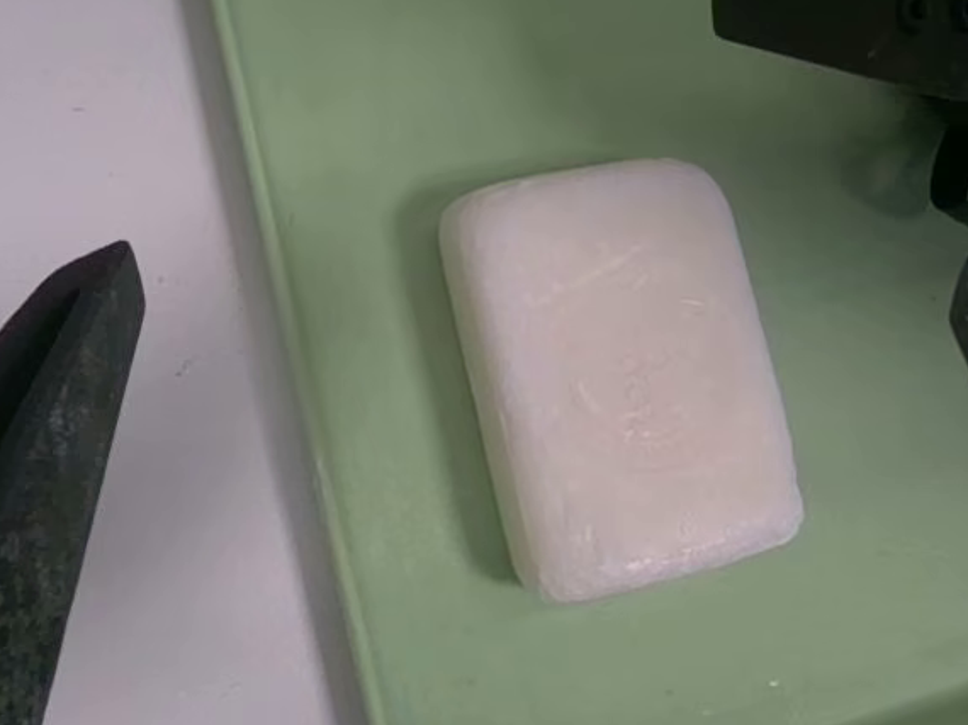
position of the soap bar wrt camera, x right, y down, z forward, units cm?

(3.4, 1.8, 21.9)

